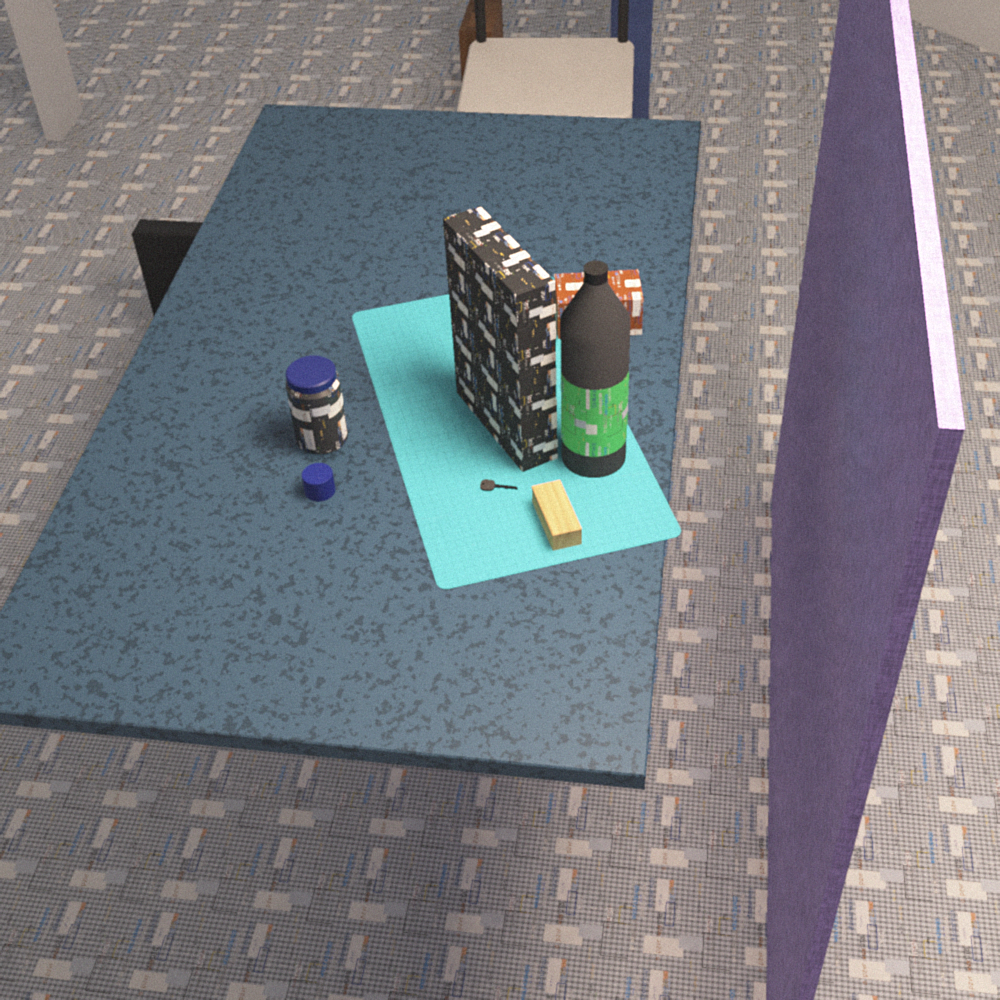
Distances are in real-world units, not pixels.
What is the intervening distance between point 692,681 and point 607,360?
1202 millimetres

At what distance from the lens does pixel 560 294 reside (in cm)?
204.5

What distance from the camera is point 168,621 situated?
1.715 meters

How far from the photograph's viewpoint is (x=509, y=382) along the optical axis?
5.884 ft

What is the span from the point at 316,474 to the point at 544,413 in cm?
31.3

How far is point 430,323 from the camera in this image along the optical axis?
211.7 cm

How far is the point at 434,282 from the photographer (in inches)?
86.31

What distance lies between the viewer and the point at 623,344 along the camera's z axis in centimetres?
172.2

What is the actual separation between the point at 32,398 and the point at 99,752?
3.741ft

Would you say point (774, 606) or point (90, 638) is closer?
point (90, 638)

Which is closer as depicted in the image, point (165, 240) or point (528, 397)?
point (528, 397)

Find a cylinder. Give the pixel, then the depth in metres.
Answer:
(318, 482), 1.830 metres

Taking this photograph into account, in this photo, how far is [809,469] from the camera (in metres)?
2.235

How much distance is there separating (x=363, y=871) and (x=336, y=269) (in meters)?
1.073

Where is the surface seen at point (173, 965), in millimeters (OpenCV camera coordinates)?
(-561, 799, 2384)

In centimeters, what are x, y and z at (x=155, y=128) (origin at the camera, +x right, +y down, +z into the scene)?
(-109.0, -117.6, 439.4)

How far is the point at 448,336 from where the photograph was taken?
2092 millimetres

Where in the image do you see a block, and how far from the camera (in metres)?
(556, 515), 1.773 metres

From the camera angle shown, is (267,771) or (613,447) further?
(267,771)
